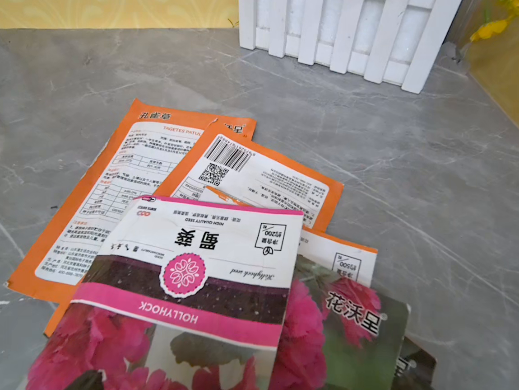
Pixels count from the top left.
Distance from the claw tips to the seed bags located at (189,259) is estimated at 3.2 in.
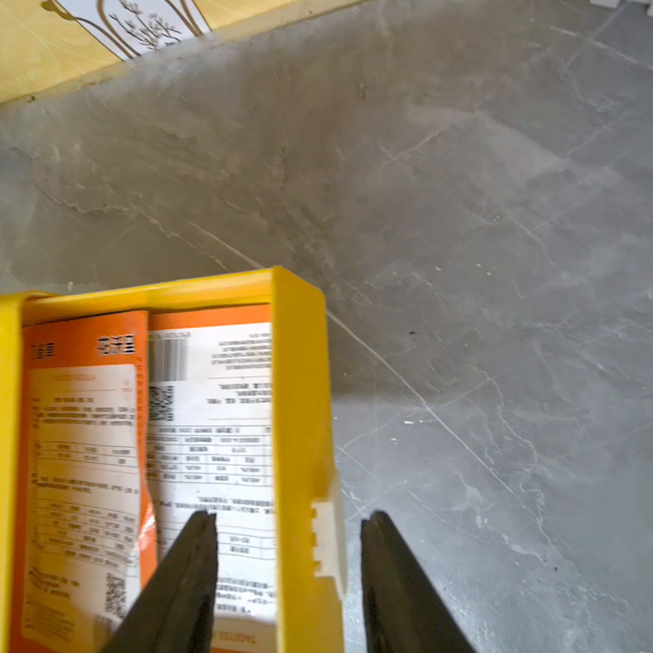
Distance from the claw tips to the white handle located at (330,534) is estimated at 2.3 in.
